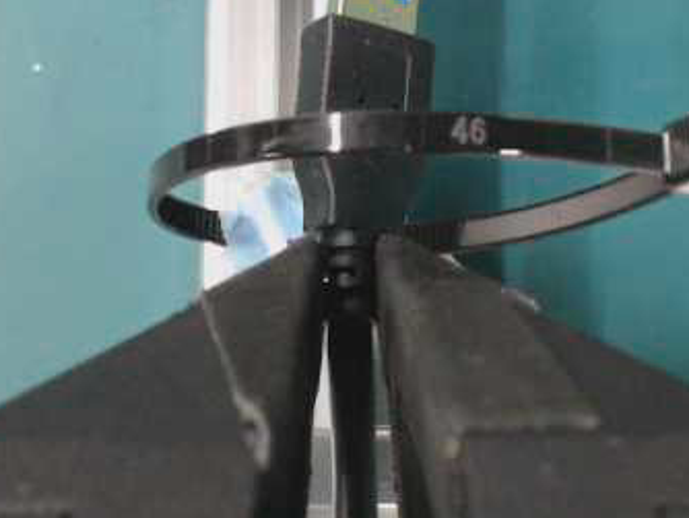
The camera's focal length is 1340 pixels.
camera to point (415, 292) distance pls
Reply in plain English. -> The depth is 132 mm.
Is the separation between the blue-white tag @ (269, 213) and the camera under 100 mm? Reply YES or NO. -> NO
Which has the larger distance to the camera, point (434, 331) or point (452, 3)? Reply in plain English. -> Point (452, 3) is further.
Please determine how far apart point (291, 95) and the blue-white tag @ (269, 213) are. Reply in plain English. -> Approximately 24 mm.
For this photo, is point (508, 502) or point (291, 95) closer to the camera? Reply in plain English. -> The nearer one is point (508, 502).
